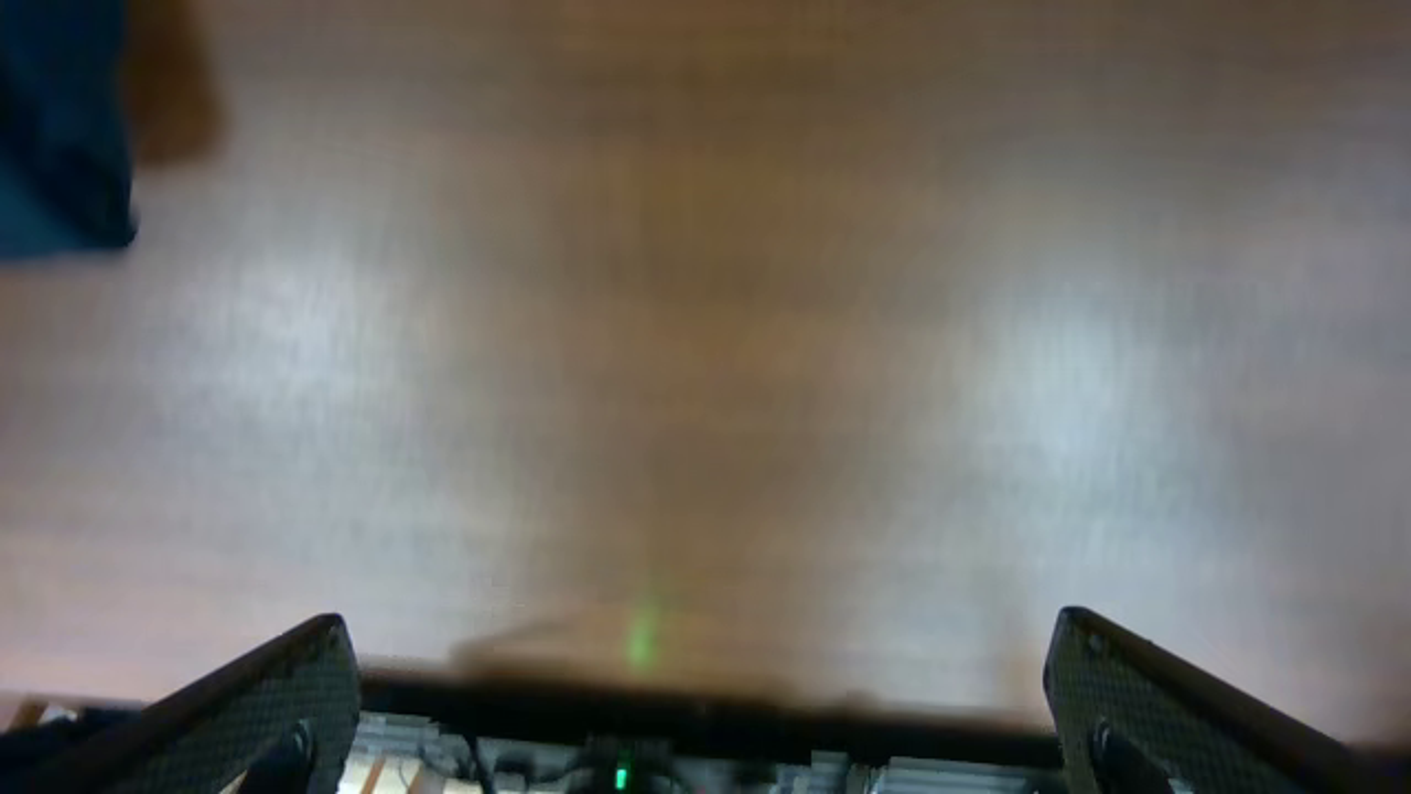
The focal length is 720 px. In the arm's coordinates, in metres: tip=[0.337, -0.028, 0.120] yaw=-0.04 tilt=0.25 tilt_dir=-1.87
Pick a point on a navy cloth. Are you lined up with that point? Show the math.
Navy cloth: at (67, 164)
Going straight down, the gripper lands at: (740, 214)
Gap right in the image: about -0.160 m
Gap up in the image: about 0.020 m
Image right, in the arm's axes = (cos(yaw), sin(yaw)) = (cos(-0.04), sin(-0.04)) = (0.999, -0.040)
Image up, in the arm's axes = (-sin(yaw), cos(yaw)) = (0.040, 0.999)
Move = gap right * image right + gap up * image up = -0.160 * (0.999, -0.040) + 0.020 * (0.040, 0.999) = (-0.159, 0.026) m
Goal = tip + move = (0.337, -0.028) + (-0.159, 0.026) = (0.178, -0.002) m
Distance to move = sqrt((-0.159)^2 + 0.026^2) = 0.161 m
Lined up (within 0.02 m)? 0.161 >= 0.02, so no
